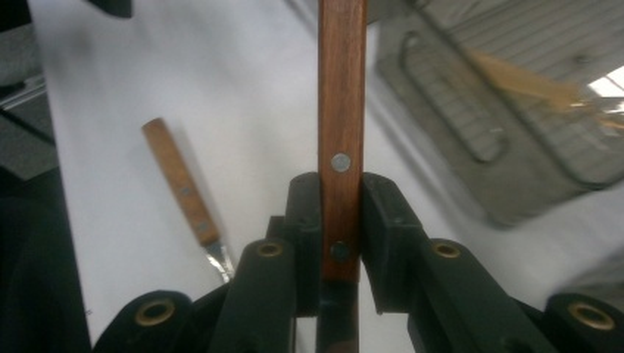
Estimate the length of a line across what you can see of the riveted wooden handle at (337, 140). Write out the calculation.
Physical size ~ 1.1 cm
Endpoints: (320, 140), (362, 141)
Size in the image = sqrt((362 - 320)**2 + (141 - 140)**2) = 42 px
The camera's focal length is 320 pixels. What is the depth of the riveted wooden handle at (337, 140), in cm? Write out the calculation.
Depth = focal length * physical size / size in the image = 320 * 1.1 / 42 = 8.4 cm
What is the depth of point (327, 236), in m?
0.087
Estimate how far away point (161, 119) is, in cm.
22.2
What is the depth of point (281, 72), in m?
0.251
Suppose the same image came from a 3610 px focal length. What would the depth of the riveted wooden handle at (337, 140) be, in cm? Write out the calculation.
Depth = focal length * physical size / size in the image = 3610 * 1.1 / 42 = 94.5 cm
